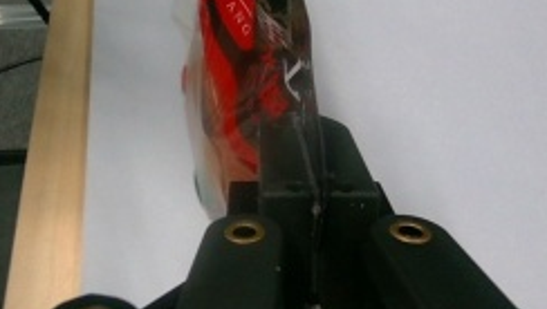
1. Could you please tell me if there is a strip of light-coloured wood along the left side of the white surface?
Yes, a strip of light-coloured wood runs along the left side of the white surface.
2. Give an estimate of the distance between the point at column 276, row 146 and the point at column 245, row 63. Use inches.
1.0
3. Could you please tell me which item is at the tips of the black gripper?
A red and black packet with shiny clear plastic is at the tips of the black gripper.
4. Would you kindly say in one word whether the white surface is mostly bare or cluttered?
Bare
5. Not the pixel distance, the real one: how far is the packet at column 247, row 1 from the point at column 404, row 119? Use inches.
12.2
